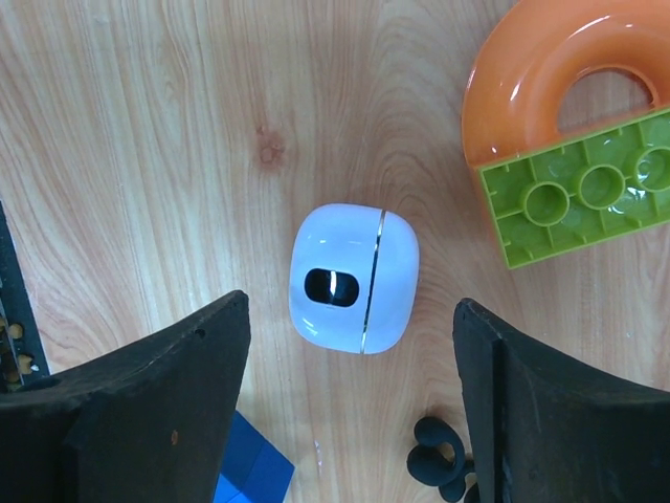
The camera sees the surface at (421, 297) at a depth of 6.9 in.
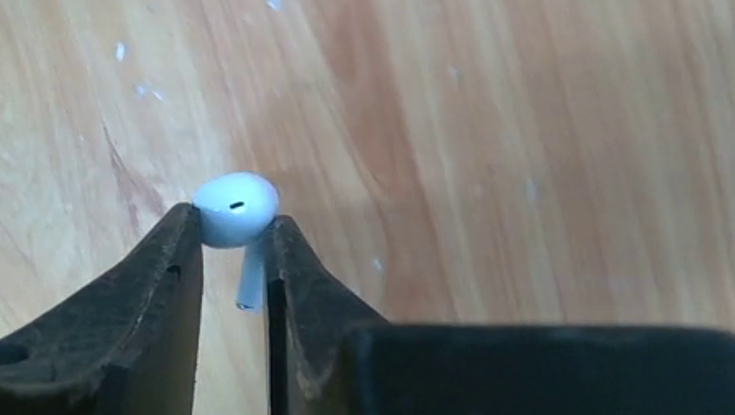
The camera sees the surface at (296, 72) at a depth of 6.5 in.
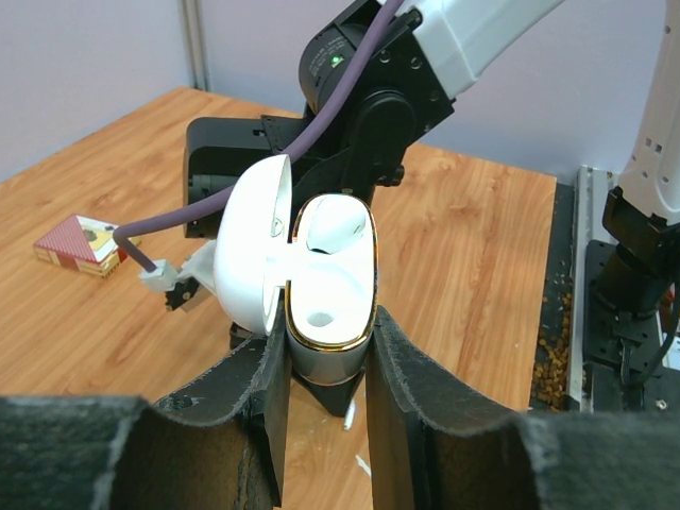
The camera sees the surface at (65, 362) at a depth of 16.2 in.
